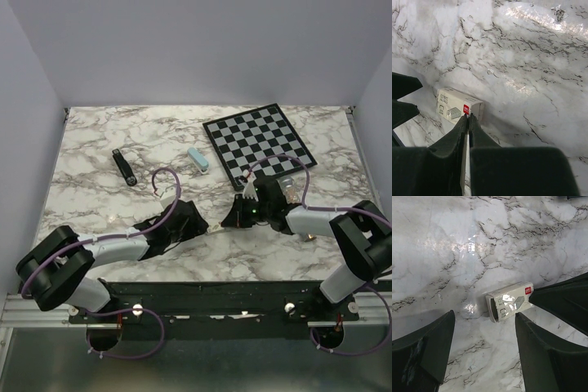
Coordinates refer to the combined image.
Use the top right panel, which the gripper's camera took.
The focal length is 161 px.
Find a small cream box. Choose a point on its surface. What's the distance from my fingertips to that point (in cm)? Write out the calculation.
Where the fingertips would meet: pixel (469, 120), depth ≈ 14.9 cm
Small cream box: pixel (456, 107), depth ≈ 16.0 cm
Forward = object depth - fingertip depth = 16.0 - 14.9 = 1.1 cm
Right of the fingertips ≈ -1.3 cm
Down from the fingertips ≈ -1.1 cm
Total distance = √(forward² + right² + down²) = √(1.1² + (-1.3)² + (-1.1)²) = 2.0 cm
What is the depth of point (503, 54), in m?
0.138
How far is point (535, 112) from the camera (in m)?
0.129
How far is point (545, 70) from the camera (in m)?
0.118
